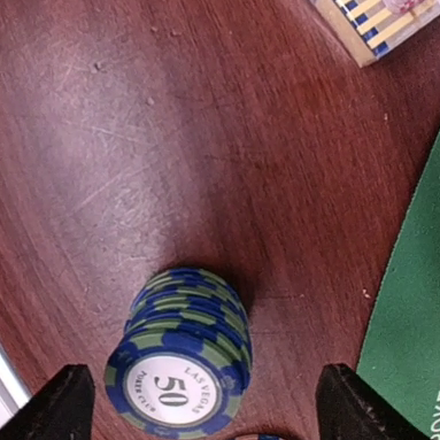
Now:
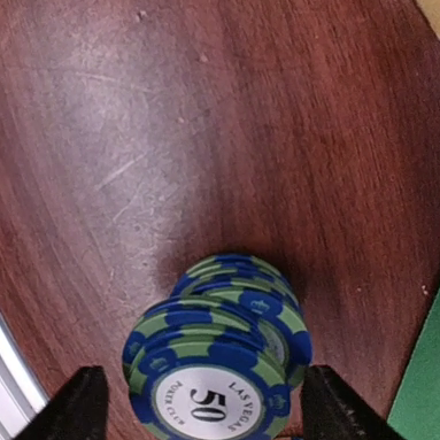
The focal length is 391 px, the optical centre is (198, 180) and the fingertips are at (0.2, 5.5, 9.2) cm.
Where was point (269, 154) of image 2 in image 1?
[211, 180]
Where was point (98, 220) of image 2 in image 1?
[71, 243]
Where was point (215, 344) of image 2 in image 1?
[167, 334]
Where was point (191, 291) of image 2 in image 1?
[146, 299]
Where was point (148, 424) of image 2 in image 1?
[125, 414]
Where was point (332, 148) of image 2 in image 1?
[266, 172]
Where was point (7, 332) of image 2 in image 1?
out of view
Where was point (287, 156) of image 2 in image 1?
[227, 181]
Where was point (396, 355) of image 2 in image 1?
[346, 354]
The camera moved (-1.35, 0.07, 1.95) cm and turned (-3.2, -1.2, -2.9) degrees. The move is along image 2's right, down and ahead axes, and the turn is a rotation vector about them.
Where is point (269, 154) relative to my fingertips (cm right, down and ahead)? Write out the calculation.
Same point in image 1: (211, 180)
Lens distortion: small
Corrected for the turn = (211, 180) rotated by (3.2, 1.2, 2.9) degrees = (220, 159)
Parallax in x = 220 - 269 = -49 px
Pixels from centre = 220 - 198 = 22 px
Depth = (focal length * move right - pixels from centre * move ahead) / parallax = (391 * (-1.35) - 22 * 1.95) / (-49) = (-527.85 - 42.9) / (-49) = -570.75 / (-49) = 11.6 cm
Right of the camera = (x - centre x) * depth / focal length = (269 - 198) * 11.6 / 391 = 2.1 cm
Down from the camera = (y - centre y) * depth / focal length = (154 - 180) * 11.6 / 391 = -0.8 cm
Offset = (right, down, depth) - fingertips = (2.1, -0.8, 11.6) - (0.2, 5.5, 9.2) = (1.9, -6.3, 2.4) cm
Between the fingers? no
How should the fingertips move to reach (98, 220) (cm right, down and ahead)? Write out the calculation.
Same point in image 1: (71, 243)
Lens distortion: too large to triangulate
Estimated depth: about 12.5 cm
Right of the camera = (x - centre x) * depth / focal length = (98 - 198) * 12.5 / 391 = -3.2 cm
Down from the camera = (y - centre y) * depth / focal length = (220 - 180) * 12.5 / 391 = 1.3 cm
Offset = (right, down, depth) - fingertips = (-3.2, 1.3, 12.5) - (0.2, 5.5, 9.2) = (-3.4, -4.2, 3.3) cm
Between the fingers? no
